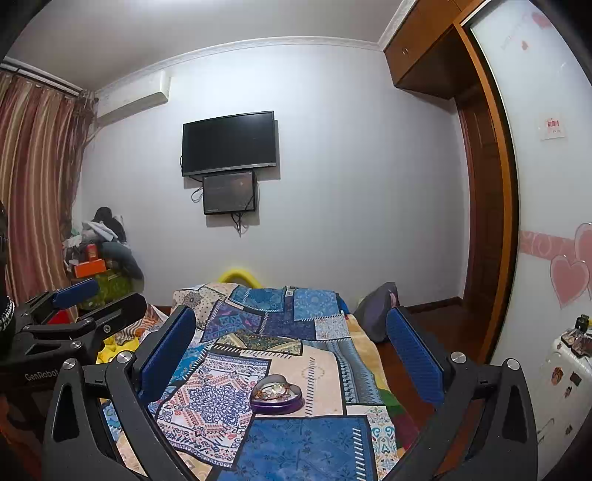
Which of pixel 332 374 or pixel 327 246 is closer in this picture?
pixel 332 374

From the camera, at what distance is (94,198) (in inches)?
64.24

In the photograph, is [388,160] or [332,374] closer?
[332,374]

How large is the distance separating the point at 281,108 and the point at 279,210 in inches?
32.28

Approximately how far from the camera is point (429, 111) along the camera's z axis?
153.3 centimetres

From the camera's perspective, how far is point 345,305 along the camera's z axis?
0.959 m

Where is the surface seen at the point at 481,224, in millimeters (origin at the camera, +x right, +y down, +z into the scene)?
(1660, -174, 1443)

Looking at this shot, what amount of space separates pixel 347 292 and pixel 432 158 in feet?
4.554

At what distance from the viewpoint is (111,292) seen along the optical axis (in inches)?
55.24

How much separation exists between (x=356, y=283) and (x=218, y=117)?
1.698 metres

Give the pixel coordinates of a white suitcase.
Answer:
(566, 377)

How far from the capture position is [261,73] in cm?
150.0

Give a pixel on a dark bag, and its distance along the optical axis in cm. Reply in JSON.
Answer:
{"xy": [377, 311], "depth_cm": 149.0}

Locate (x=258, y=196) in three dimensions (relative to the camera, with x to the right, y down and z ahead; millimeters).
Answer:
(-224, -357, 1656)

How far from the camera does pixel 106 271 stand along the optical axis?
4.505 feet

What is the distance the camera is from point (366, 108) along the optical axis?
154.7cm

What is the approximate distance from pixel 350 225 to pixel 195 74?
1.888 metres

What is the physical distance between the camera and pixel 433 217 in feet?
5.506
